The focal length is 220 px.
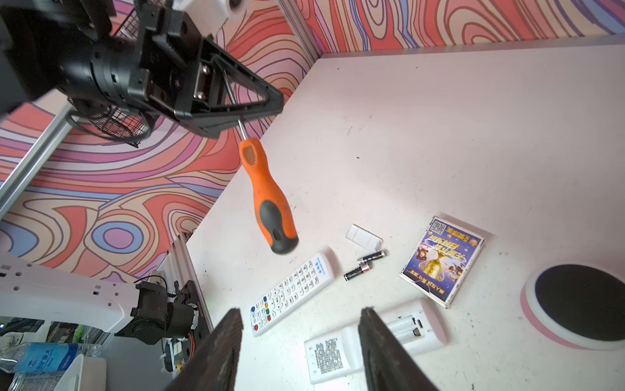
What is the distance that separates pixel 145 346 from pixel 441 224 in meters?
0.721

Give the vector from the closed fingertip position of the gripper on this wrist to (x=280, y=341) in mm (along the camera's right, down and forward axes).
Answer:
(-33, 177, 270)

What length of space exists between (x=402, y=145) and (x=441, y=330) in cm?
26.9

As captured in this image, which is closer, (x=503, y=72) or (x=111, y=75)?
(x=111, y=75)

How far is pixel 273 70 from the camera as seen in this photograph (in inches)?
28.12

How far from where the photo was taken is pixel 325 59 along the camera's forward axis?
2.278 feet

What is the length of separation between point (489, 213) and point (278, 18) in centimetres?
72.0

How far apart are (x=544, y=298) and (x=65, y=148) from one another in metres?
0.836

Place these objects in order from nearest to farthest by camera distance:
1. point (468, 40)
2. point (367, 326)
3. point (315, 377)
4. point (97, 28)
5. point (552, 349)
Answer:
1. point (367, 326)
2. point (97, 28)
3. point (552, 349)
4. point (315, 377)
5. point (468, 40)

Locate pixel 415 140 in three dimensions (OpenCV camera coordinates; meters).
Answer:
(0.202, -0.090, 0.384)

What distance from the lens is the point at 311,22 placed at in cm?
67.7

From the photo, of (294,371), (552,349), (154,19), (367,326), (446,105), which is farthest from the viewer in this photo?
(446,105)

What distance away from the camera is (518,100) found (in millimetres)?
317

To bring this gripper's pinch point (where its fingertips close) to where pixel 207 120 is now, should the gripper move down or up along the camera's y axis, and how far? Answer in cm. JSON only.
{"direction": "up", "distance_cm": 11.0}

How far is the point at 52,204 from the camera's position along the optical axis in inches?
20.81

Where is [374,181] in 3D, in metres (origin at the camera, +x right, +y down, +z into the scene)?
(0.133, -0.023, 0.394)

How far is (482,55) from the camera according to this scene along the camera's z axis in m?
0.381

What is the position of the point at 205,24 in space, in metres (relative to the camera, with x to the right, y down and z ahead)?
(-0.084, -0.141, 0.193)

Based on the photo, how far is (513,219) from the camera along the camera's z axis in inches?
10.29

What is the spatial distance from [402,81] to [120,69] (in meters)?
0.480

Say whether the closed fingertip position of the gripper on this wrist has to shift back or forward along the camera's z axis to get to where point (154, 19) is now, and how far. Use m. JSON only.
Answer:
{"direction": "forward", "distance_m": 0.062}

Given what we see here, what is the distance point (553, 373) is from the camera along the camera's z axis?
0.198 meters

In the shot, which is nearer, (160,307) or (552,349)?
(552,349)

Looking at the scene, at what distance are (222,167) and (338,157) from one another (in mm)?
430

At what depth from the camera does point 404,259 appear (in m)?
0.311

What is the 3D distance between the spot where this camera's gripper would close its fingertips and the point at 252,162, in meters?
0.125

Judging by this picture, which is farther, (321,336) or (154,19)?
(321,336)
